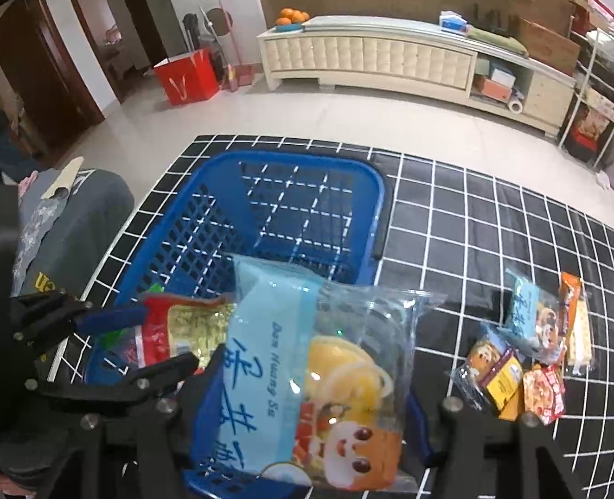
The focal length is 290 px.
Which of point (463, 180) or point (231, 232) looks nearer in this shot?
point (231, 232)

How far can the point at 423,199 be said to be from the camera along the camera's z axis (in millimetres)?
361

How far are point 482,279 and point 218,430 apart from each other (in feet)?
1.03

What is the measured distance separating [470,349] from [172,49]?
3651 millimetres

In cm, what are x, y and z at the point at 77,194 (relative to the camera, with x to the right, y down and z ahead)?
(-60.1, -16.1, 55.6)

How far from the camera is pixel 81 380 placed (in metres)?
0.27

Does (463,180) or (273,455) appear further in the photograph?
(463,180)

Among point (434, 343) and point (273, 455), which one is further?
point (434, 343)

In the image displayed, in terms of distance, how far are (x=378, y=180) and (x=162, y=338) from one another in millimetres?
208

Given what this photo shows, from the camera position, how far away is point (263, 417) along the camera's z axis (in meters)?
0.08

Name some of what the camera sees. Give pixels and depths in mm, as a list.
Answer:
- light-blue bag (308, 378): 88 mm
- grid cloth (470, 220): 332 mm

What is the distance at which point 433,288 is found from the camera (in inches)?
11.36

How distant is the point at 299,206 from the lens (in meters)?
0.38

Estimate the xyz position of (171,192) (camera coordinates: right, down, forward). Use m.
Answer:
(-0.231, -0.101, 0.442)

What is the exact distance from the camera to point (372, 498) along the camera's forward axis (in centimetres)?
17.9

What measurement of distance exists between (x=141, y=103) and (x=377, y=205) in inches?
107.15

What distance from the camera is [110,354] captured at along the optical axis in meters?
0.17

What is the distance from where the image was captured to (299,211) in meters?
0.37
